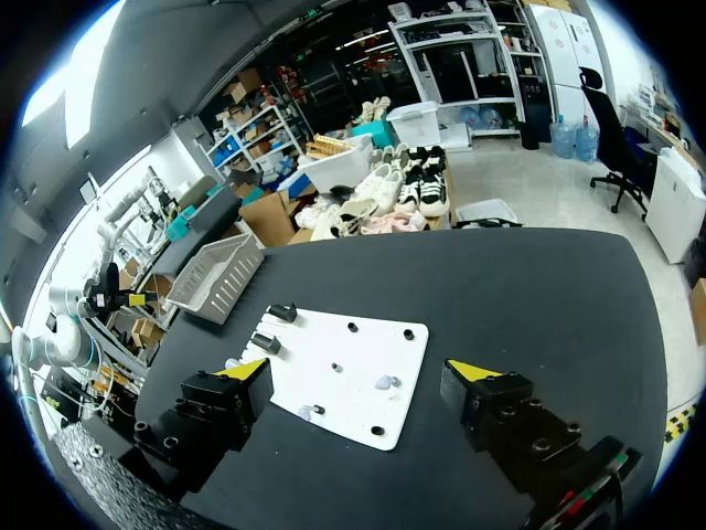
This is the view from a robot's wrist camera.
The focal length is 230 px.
1. Now find how far the spot at (408,201) is from the spot at (288,126). Give it in cm.
308.7 centimeters
2. Which lies at a shorter distance from the camera: the spot at (192,190) or the spot at (408,201)?
the spot at (408,201)
3. Can you see whether the spot at (399,330) or the spot at (311,156) is farther from the camera?
the spot at (311,156)
4. Work out whether the spot at (288,126) or the spot at (228,341) is the more distant one.
the spot at (288,126)
5. The spot at (409,395) — depth, in cm?
22.7 centimeters
6. Q: distance between the spot at (311,156) and the spot at (399,330), in cm?
131.7 centimeters
7. What's the as-the-crow-flies distance from the spot at (192,190) to the spot at (228,341), in cm?
368.8 centimeters
